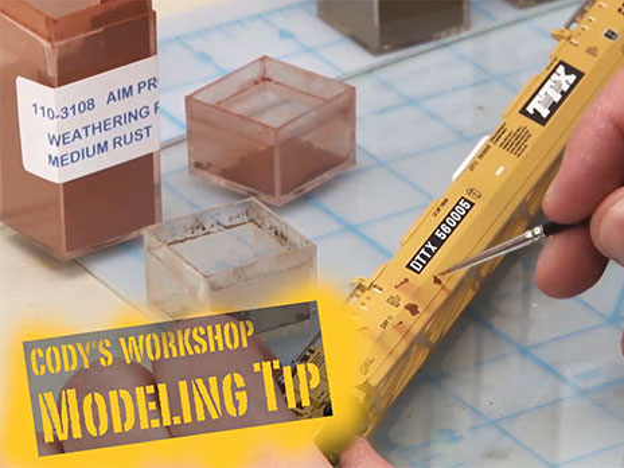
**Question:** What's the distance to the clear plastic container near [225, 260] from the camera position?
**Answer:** 465 mm

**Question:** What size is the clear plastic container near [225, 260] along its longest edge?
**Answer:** 36 mm

